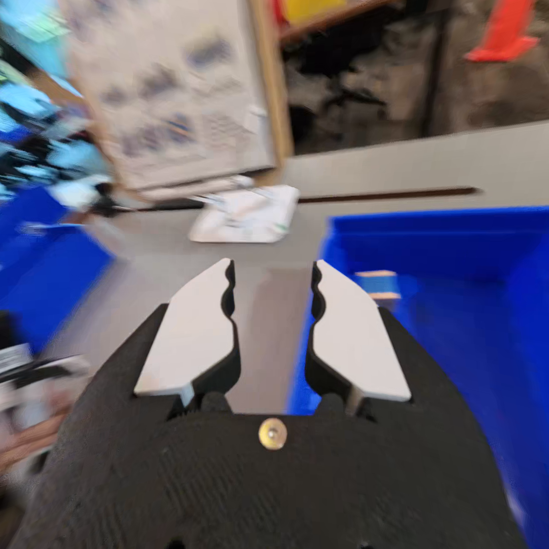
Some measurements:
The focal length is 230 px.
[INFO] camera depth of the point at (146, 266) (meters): 0.531
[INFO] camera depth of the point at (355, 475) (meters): 0.045
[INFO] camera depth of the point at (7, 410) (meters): 0.241
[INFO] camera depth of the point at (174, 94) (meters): 0.303
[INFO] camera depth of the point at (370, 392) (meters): 0.063
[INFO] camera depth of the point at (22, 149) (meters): 3.191
